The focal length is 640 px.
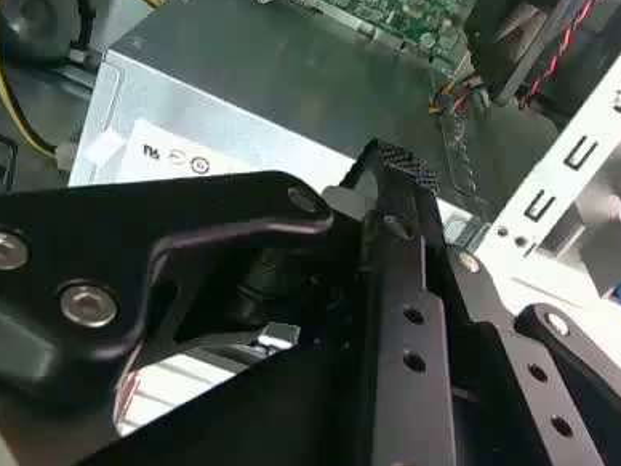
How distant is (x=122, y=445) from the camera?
6.5 cm

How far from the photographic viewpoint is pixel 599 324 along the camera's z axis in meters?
0.45

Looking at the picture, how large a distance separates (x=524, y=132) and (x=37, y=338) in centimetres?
22.3

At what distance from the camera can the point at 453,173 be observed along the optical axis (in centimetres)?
24.4

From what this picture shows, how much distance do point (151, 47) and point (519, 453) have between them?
0.601 ft

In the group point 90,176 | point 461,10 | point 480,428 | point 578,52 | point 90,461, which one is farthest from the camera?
point 461,10

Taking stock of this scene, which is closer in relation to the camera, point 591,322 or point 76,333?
point 76,333

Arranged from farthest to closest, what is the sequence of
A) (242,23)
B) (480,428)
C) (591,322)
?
1. (591,322)
2. (242,23)
3. (480,428)

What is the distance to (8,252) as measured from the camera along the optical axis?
0.246 ft

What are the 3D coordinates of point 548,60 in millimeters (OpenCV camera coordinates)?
(72, -53, 188)

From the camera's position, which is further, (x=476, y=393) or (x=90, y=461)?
(x=476, y=393)

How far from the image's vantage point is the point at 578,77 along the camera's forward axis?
189mm

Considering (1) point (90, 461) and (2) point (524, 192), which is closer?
(1) point (90, 461)

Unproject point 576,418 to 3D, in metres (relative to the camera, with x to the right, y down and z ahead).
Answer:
(0.037, 0.026, 0.086)

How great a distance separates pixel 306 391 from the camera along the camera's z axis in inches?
3.25

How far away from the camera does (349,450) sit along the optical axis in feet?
0.23

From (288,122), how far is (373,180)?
0.08 m

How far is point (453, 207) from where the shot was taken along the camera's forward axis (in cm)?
22.3

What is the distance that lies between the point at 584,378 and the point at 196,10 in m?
0.22

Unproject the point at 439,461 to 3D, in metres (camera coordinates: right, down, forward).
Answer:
(0.014, 0.025, 0.068)

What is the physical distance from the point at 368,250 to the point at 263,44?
7.00 inches

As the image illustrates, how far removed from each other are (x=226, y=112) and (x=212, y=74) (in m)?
0.02

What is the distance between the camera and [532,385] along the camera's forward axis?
0.09 m
